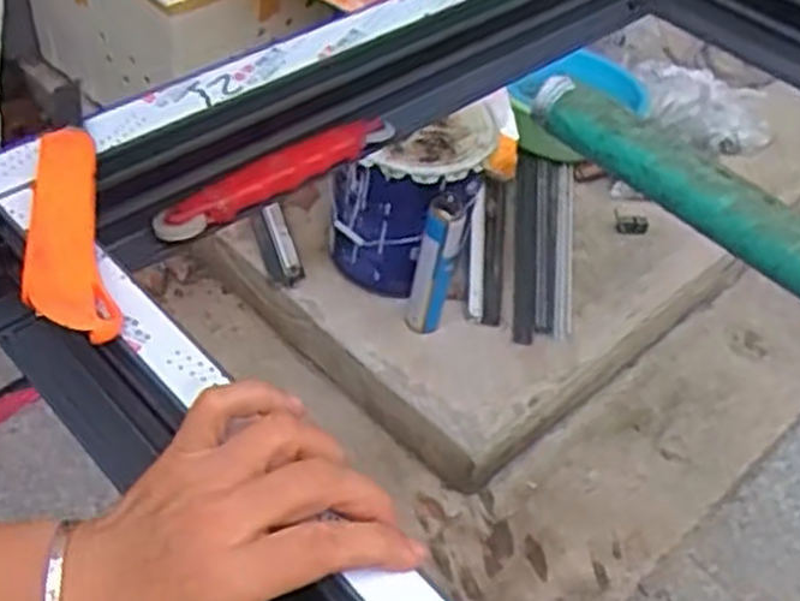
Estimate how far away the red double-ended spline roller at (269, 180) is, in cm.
62.7
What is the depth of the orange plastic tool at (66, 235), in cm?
46.8
